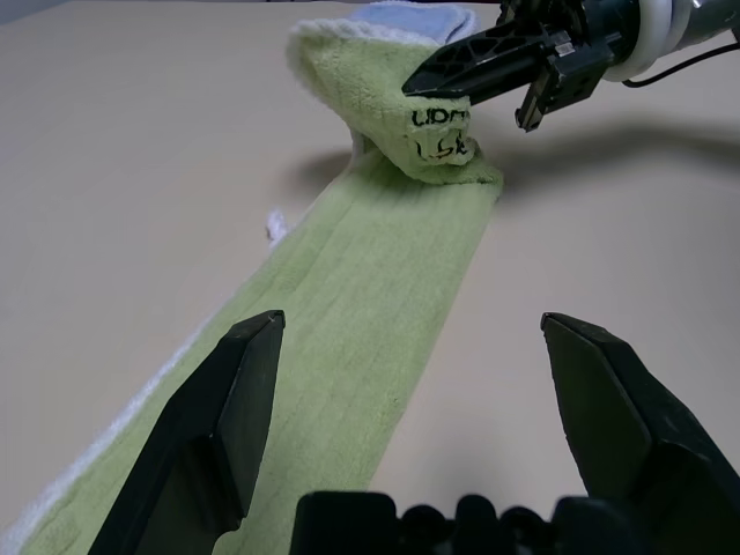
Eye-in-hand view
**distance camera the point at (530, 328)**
235 mm from the camera.

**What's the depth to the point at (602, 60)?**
The point at (602, 60) sits about 249 mm away.

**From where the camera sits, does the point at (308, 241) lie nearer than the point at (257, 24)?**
yes

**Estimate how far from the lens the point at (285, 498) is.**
I'd estimate 180 mm.

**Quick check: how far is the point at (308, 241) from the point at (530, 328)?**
Looks like 147 mm.

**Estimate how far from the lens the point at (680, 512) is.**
That's 72 mm.

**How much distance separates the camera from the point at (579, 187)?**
Somewhere near 322 mm.

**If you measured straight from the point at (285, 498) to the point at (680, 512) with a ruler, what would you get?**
Estimated: 144 mm.

